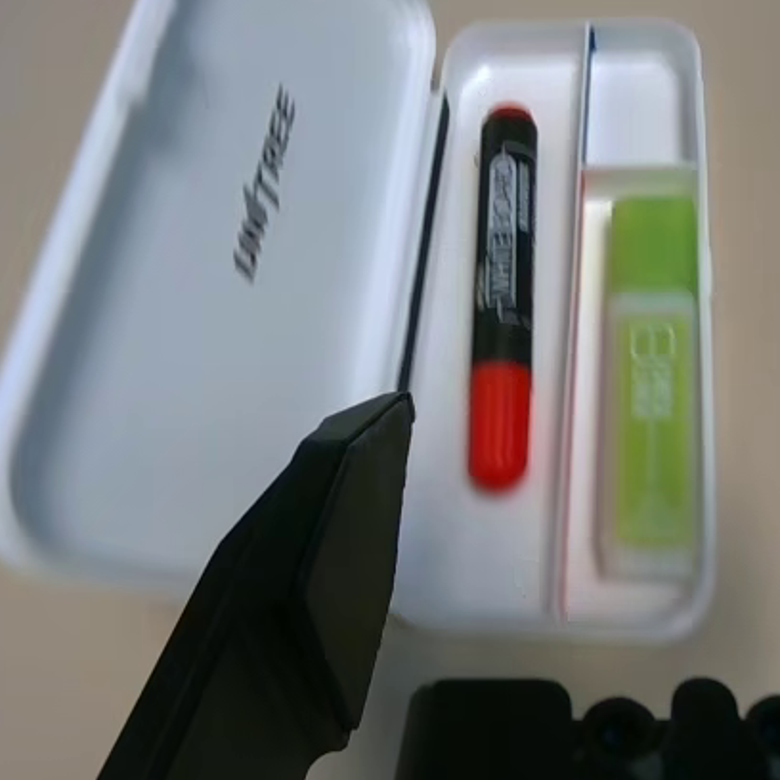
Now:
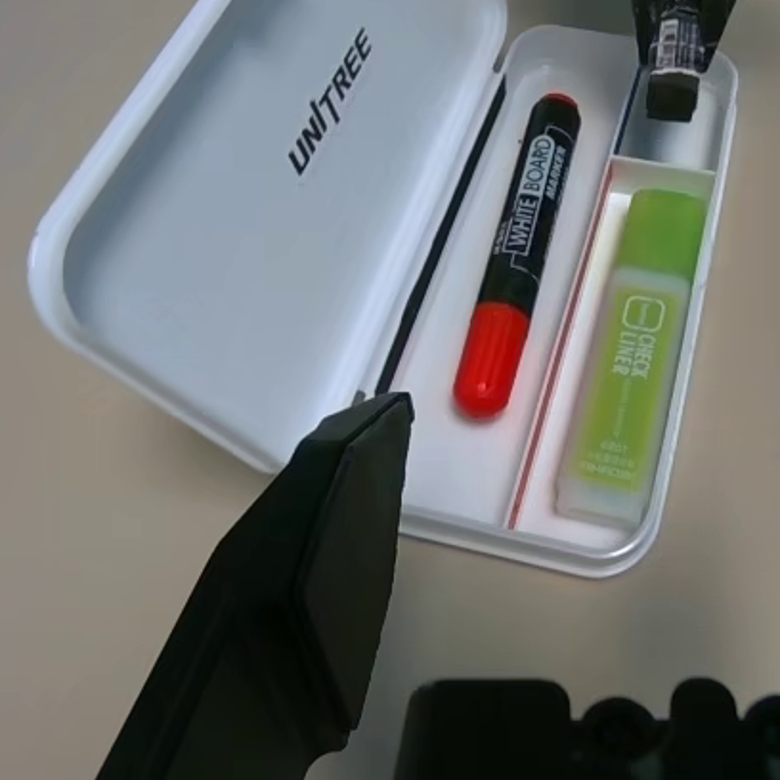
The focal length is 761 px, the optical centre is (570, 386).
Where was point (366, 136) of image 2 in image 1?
[311, 210]
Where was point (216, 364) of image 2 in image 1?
[209, 521]
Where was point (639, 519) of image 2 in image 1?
[693, 573]
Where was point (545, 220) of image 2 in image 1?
[525, 257]
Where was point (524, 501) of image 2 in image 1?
[568, 573]
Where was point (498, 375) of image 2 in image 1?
[512, 444]
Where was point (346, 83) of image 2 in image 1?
[277, 155]
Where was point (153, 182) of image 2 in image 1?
[90, 350]
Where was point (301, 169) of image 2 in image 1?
[249, 272]
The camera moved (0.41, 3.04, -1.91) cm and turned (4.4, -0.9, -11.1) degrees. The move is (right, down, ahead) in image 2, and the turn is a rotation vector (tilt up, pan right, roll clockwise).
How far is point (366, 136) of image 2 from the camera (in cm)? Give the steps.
In image 1: (311, 210)
Lens distortion: small
Without the rotation = (311, 210) rotated by (-4.4, 0.9, 11.1) degrees = (361, 227)
Parallax in y = 227 - 136 = 91 px
Pixels from centre = 227 - 386 = -159 px
Depth = (focal length * move down - pixels from centre * move ahead) / parallax = (761 * 3.04 - (-159) * (-1.91)) / 91 = (2313.44 - 303.69) / 91 = 2009.75 / 91 = 22.1 cm
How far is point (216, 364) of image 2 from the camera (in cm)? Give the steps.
In image 1: (209, 521)
Lens distortion: small
Without the rotation = (209, 521) rotated by (-4.4, 0.9, 11.1) degrees = (194, 509)
Parallax in y = 509 - 364 = 145 px
Pixels from centre = 509 - 386 = 123 px
Depth = (focal length * move down - pixels from centre * move ahead) / parallax = (761 * 3.04 - 123 * (-1.91)) / 145 = (2313.44 - (-234.93)) / 145 = 2548.37 / 145 = 17.6 cm
